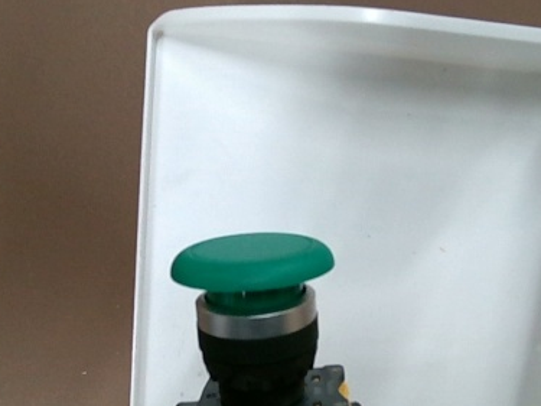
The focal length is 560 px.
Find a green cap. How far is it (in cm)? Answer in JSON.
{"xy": [251, 272], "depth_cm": 12.8}
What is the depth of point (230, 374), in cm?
13.2
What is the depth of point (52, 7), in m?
0.30
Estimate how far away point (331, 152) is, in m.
0.25
